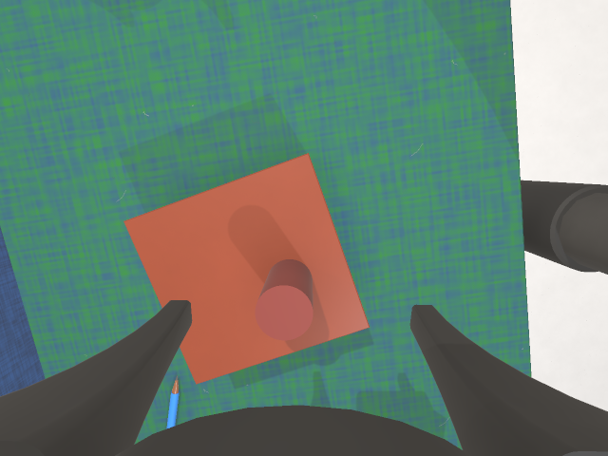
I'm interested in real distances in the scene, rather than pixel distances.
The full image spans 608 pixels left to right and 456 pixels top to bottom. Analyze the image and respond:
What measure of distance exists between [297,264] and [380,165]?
0.154m

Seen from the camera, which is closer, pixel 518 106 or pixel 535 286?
pixel 518 106

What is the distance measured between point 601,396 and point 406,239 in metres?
1.405

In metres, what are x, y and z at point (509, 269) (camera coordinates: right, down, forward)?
(0.223, 0.045, 0.388)

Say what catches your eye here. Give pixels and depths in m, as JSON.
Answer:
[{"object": "box", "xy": [236, 260], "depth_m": 0.297}, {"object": "cylinder", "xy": [286, 301], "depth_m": 0.231}, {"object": "pen", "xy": [173, 405], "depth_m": 0.411}]

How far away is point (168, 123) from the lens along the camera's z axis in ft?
1.210

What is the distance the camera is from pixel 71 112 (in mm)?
369

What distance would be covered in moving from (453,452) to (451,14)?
1.329 ft

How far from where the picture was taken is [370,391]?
41.4cm

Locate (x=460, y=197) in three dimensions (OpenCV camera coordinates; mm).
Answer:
(164, -32, 376)

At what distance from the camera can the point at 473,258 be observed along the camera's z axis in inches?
15.21

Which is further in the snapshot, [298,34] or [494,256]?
[494,256]

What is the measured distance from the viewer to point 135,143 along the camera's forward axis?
0.373 m

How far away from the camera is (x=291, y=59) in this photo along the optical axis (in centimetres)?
35.7

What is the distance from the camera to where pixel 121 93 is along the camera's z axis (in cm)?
36.5

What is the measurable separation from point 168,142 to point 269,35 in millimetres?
148

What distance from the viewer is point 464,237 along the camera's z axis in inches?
15.07

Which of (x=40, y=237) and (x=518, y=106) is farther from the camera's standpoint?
(x=518, y=106)
